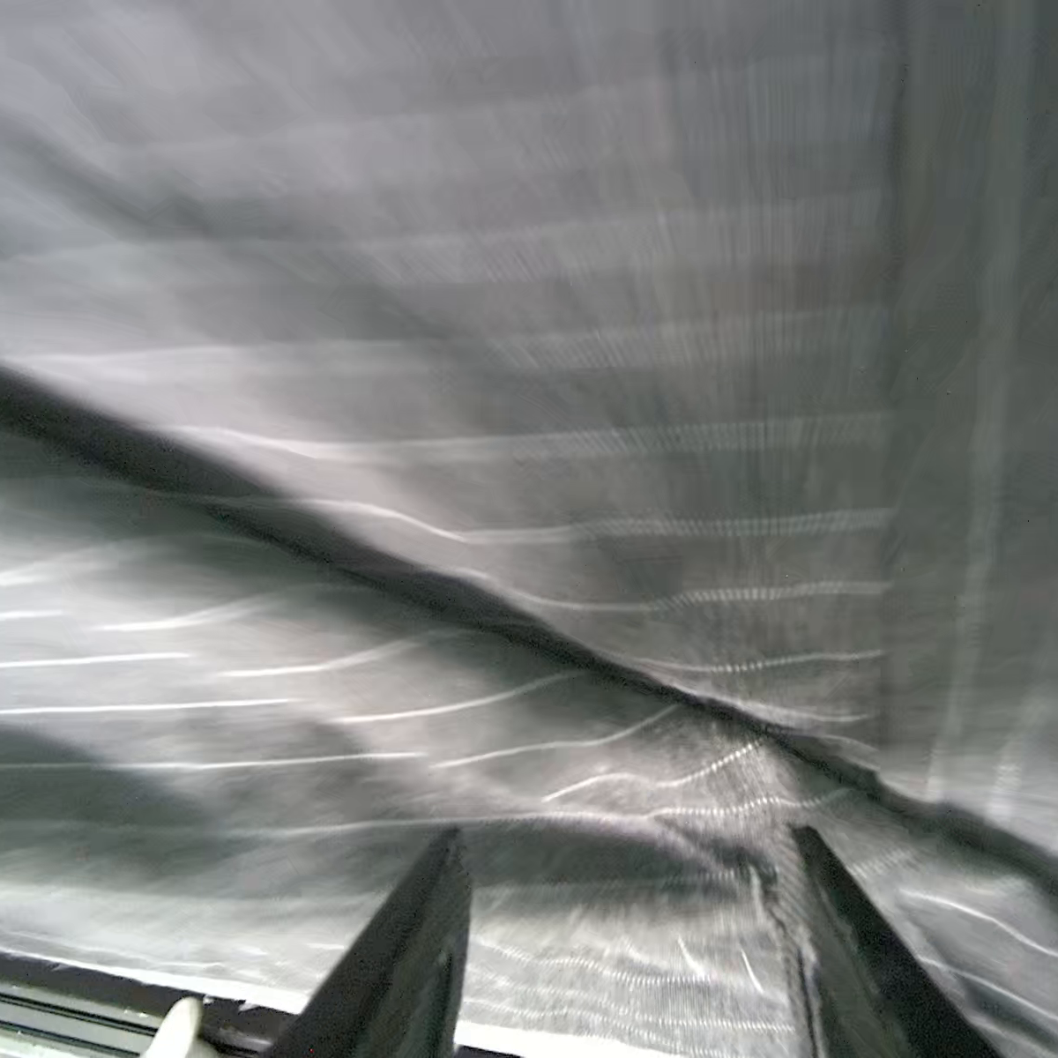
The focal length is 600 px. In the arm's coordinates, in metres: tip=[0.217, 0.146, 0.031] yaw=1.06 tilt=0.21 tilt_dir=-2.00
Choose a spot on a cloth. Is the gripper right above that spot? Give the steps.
Cloth: at (424, 266)
Where the gripper would land: (636, 739)
Offset right in the image ≈ -0.024 m
Offset up in the image ≈ 0.080 m
Image right, in the arm's axes = (cos(yaw), sin(yaw)) = (cos(1.06), sin(1.06)) = (0.489, 0.872)
Image up, in the arm's axes = (-sin(yaw), cos(yaw)) = (-0.872, 0.489)
Move = offset right × image right + offset up × image up = -0.024 × (0.489, 0.872) + 0.080 × (-0.872, 0.489) = (-0.081, 0.018) m
Goal = tip + move = (0.217, 0.146) + (-0.081, 0.018) = (0.136, 0.164) m
Distance to move = √((-0.081)² + 0.018²) = 0.083 m
Lined up (within 0.02 m)? 0.083 ≥ 0.02, so no
